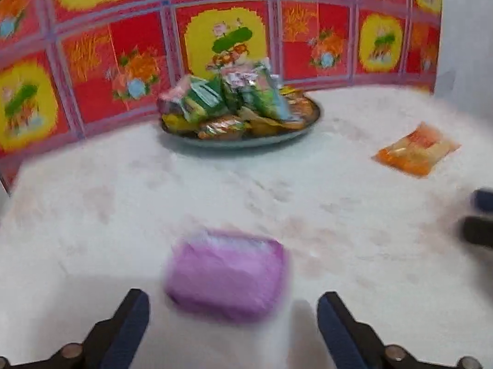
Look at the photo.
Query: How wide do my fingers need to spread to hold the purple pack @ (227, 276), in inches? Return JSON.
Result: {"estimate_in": 2.4}
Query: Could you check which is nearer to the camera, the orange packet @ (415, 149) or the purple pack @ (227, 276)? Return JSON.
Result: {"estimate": "purple pack"}
